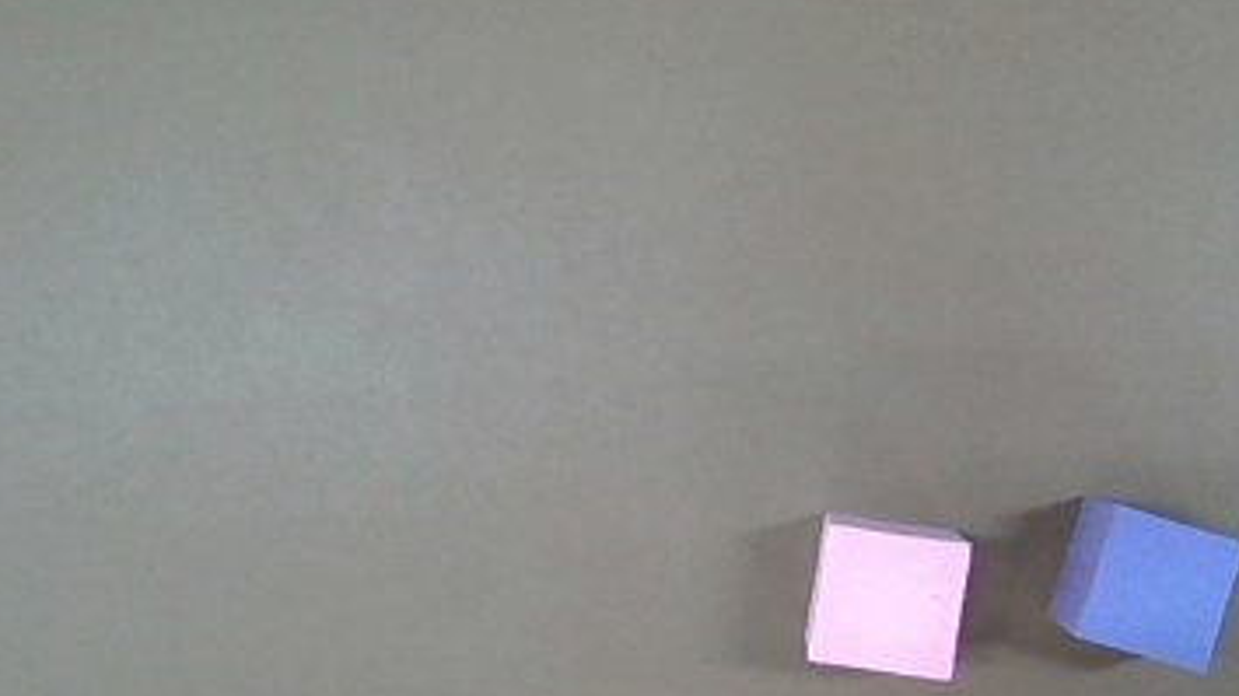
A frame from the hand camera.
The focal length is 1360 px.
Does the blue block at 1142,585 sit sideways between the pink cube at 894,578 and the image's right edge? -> yes
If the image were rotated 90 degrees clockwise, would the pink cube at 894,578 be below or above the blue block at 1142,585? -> above
